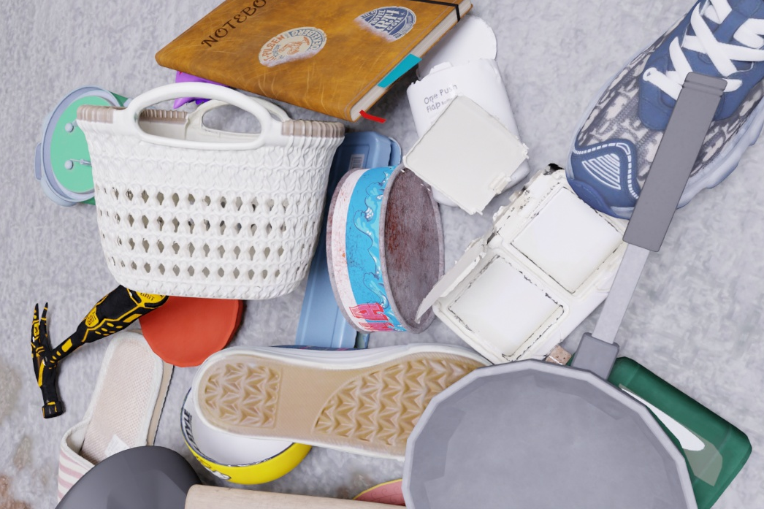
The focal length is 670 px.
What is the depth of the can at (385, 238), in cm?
51.7
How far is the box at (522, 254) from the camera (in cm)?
46.3
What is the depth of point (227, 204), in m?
0.457
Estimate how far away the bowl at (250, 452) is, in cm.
58.2
